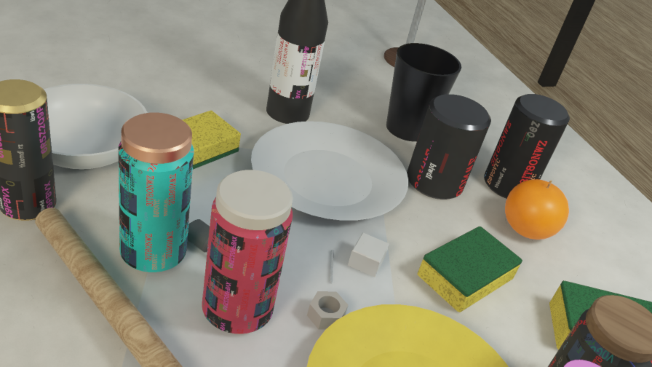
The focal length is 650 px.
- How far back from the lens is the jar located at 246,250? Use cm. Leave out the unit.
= 51.2
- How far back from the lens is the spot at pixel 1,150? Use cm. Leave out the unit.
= 58.5
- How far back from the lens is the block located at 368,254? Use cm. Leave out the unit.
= 66.1
